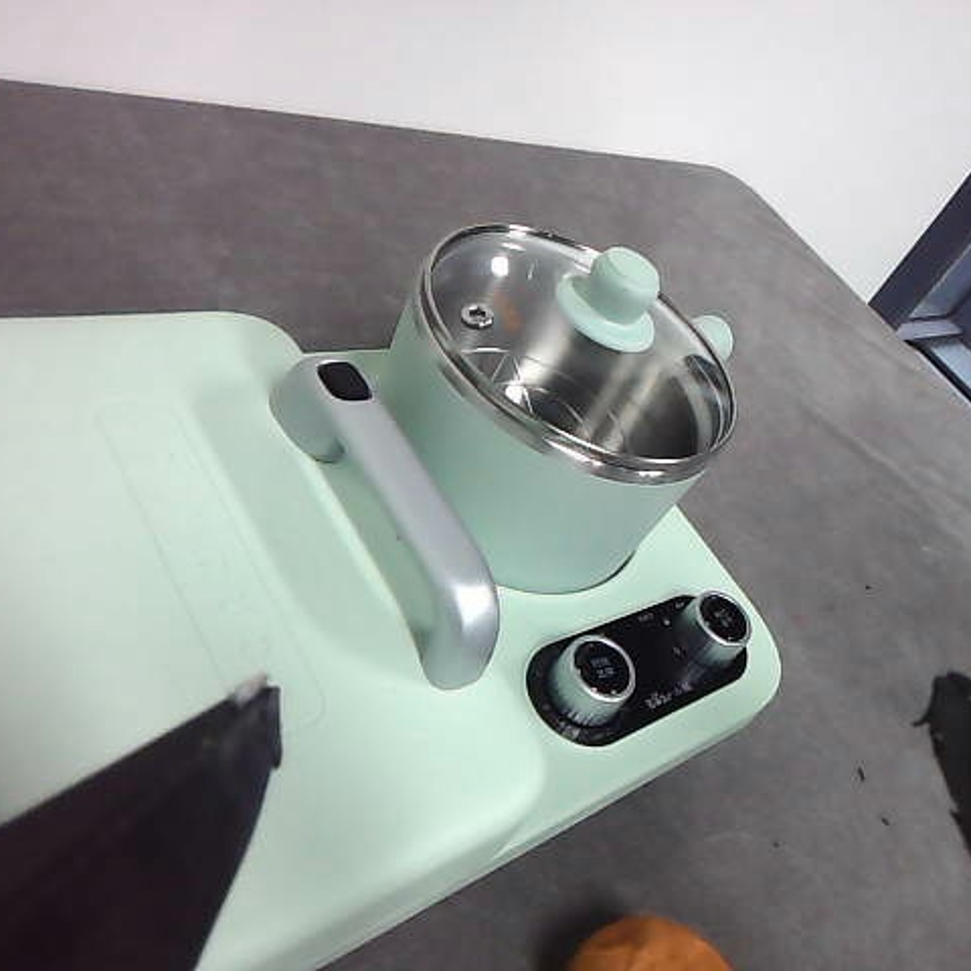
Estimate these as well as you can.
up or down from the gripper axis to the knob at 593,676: down
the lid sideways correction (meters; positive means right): -0.023
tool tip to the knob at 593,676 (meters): 0.272
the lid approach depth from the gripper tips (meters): 0.304
